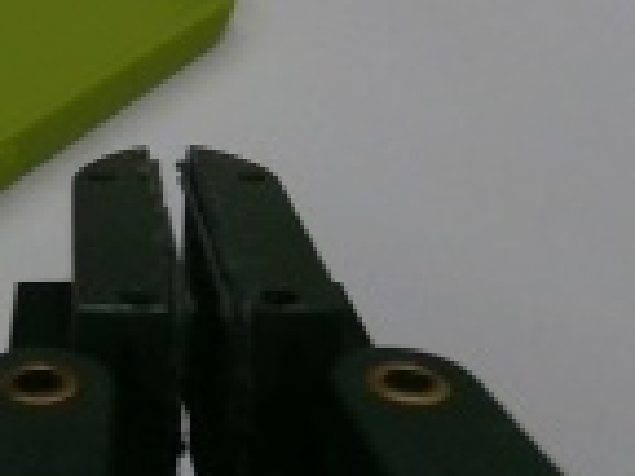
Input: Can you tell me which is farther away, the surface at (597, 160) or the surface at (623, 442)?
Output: the surface at (597, 160)
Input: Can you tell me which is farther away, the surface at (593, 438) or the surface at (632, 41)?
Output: the surface at (632, 41)
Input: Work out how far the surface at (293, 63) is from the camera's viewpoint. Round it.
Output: 9 inches
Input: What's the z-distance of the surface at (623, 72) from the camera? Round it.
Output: 11 inches
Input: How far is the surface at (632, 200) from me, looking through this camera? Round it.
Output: 9 inches
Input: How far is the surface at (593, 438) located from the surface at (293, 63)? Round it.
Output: 4 inches
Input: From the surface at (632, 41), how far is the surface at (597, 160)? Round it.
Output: 2 inches
